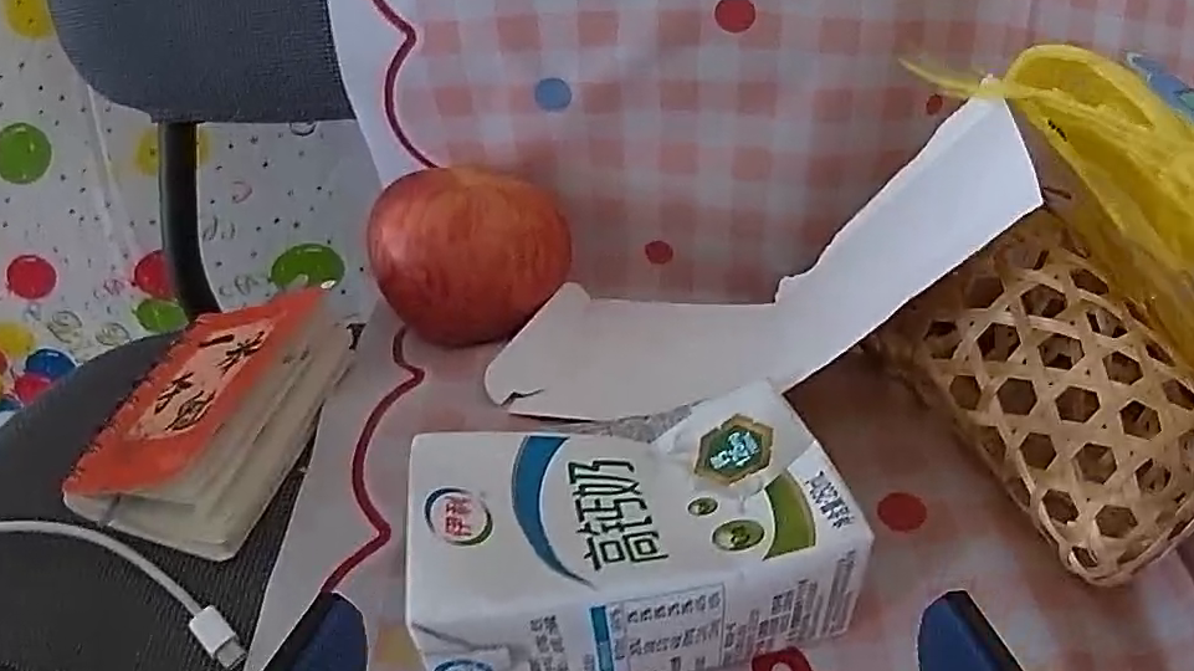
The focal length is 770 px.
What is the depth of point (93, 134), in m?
0.376
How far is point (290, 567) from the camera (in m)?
0.210
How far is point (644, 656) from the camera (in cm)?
17.2
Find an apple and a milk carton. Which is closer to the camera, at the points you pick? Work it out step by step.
Apple: pixel (467, 249), depth ≈ 27.1 cm
Milk carton: pixel (570, 563), depth ≈ 17.1 cm
Comparison: 17.1 < 27.1
Answer: milk carton
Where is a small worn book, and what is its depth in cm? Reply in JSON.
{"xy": [184, 469], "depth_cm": 19.9}
